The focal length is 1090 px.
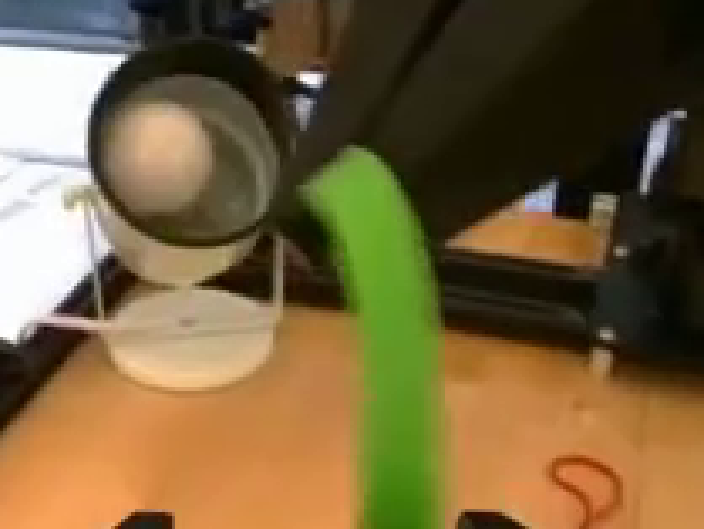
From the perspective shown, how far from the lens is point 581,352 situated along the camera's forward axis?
69.1cm

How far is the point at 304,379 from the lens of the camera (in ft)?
2.143

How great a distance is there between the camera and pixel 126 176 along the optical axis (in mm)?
553

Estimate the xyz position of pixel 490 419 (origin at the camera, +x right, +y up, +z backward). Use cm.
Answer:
(7.5, -8.8, -62.5)

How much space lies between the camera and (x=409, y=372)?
0.106 metres

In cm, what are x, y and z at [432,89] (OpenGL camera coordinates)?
(0.7, 1.7, -10.9)

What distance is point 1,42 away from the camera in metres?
3.856

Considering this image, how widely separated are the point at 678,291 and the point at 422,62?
0.588 meters

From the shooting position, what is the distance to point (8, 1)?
3.764 m

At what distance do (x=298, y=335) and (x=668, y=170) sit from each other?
235mm

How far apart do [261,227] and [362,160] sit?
44.4cm

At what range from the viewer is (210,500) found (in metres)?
0.552

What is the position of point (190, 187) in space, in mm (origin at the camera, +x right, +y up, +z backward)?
(-86, 40, -568)

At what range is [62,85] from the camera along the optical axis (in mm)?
3629

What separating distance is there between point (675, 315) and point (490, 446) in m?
0.149

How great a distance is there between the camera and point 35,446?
1.911 ft
